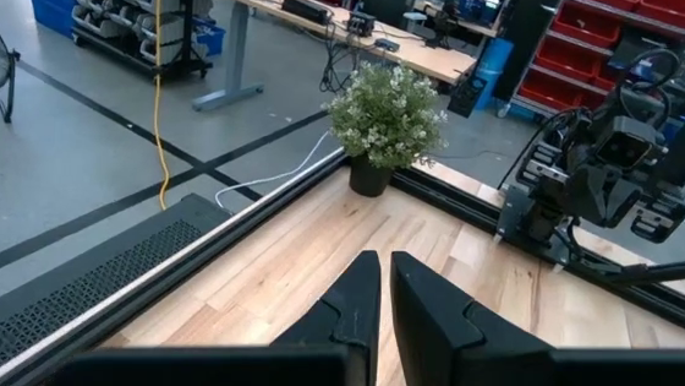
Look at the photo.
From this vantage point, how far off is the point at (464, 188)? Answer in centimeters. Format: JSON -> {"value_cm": 80}
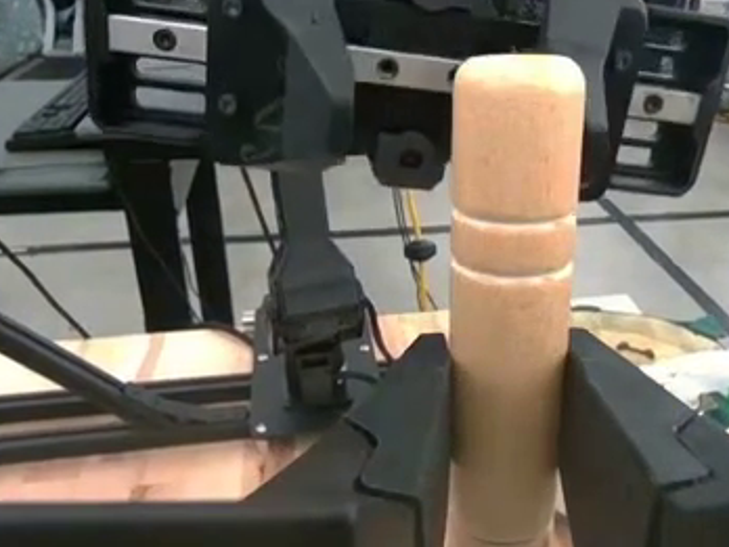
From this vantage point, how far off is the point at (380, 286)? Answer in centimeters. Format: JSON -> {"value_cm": 254}
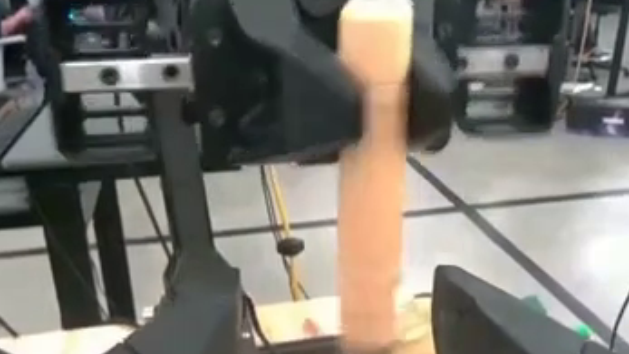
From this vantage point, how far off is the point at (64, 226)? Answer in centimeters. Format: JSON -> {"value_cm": 105}
